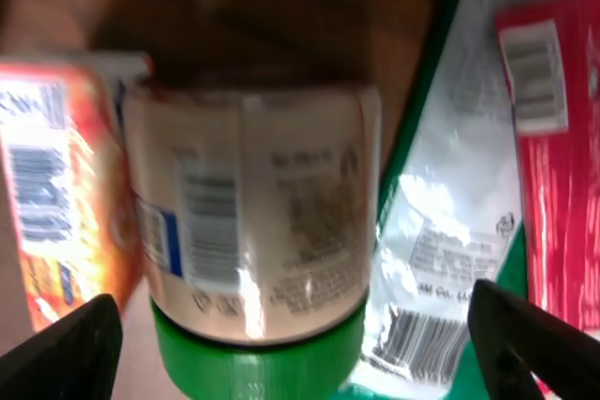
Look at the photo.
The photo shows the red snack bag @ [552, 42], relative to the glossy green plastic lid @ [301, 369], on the right.
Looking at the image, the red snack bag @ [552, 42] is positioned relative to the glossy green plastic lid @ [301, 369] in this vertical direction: up.
